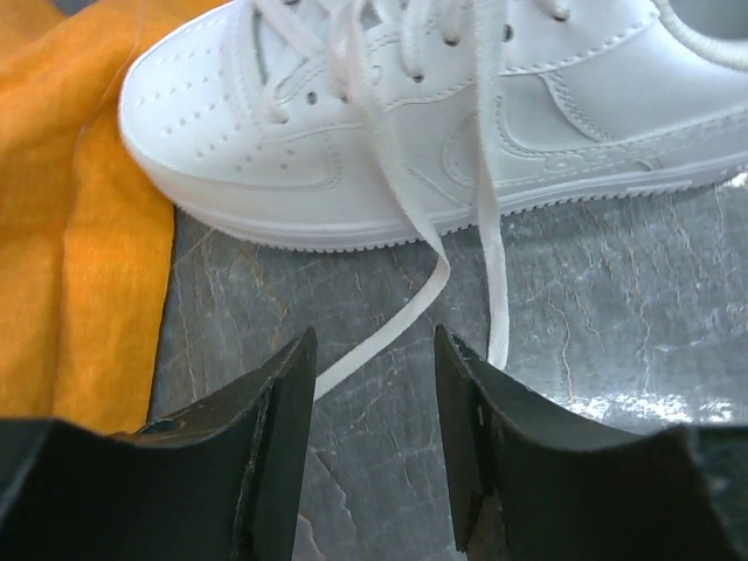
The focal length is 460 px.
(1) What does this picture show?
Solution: A white lace-up sneaker with untied laces lies on a dark grey surface beside orange fabric, with two black gripper fingers in the foreground.
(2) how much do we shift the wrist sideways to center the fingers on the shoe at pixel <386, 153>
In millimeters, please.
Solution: right by 4 mm
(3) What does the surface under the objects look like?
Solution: Dark grey, stone-like, with fine lines
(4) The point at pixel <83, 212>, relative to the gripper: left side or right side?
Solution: left
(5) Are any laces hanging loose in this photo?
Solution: Yes, they are untied.
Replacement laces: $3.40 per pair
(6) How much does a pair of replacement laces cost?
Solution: A pair of replacement laces costs $3.40.
